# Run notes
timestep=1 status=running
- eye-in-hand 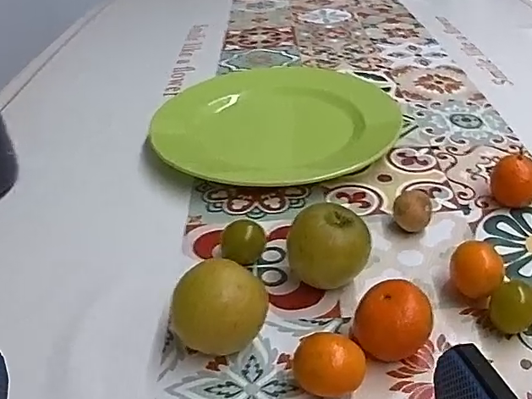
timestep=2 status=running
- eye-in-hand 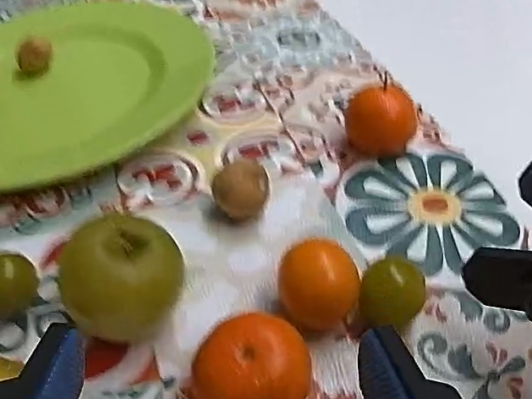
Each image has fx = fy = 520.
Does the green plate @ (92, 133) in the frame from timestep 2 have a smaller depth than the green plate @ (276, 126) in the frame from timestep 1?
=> Yep.
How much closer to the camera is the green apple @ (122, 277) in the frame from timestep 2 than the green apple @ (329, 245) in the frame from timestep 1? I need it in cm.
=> 9.9
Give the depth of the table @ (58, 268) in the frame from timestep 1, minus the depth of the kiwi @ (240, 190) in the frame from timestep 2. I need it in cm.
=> 11.1
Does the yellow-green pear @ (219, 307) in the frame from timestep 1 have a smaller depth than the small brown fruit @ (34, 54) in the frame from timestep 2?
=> Yep.
